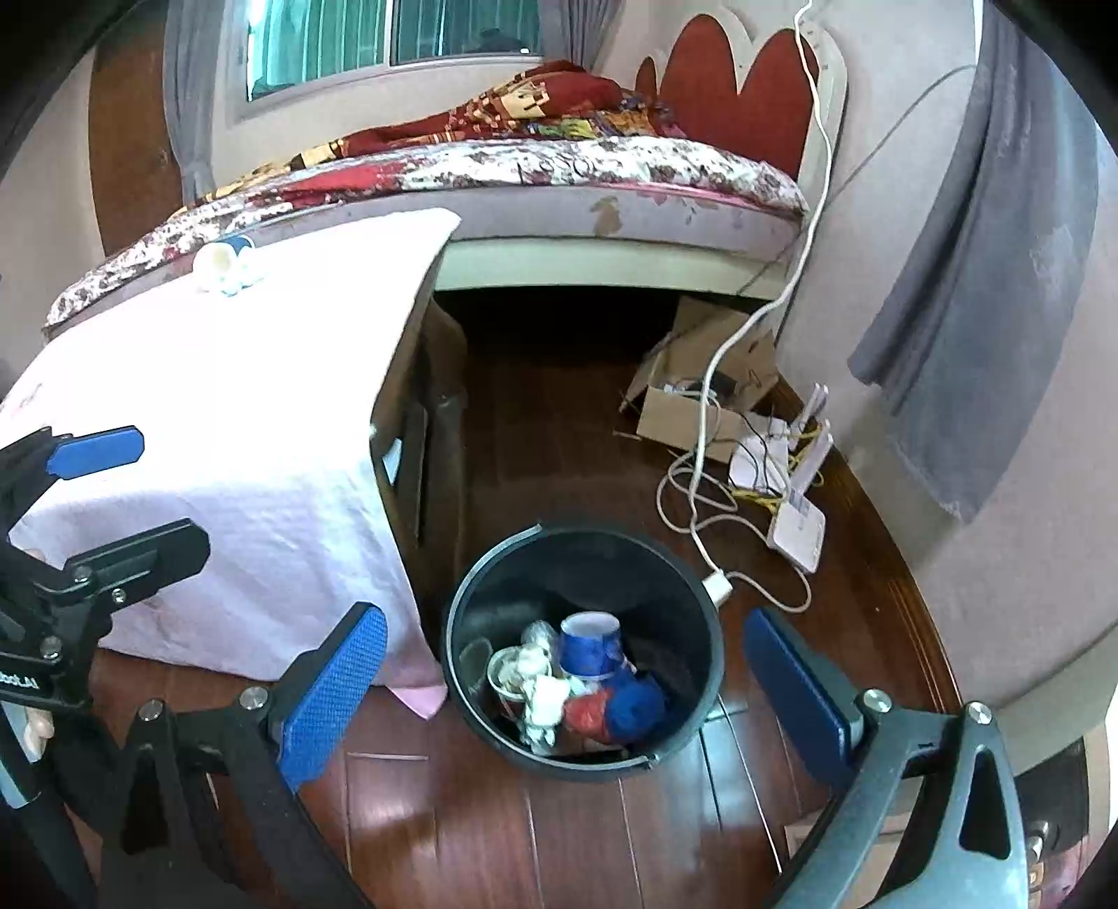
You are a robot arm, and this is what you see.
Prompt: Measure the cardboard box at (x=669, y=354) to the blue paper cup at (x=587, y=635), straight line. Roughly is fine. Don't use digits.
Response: Seventy-one centimetres.

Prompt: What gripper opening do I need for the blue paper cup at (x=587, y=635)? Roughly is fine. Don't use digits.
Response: Seven centimetres.

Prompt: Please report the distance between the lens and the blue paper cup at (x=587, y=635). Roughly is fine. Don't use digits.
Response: Forty-eight centimetres.

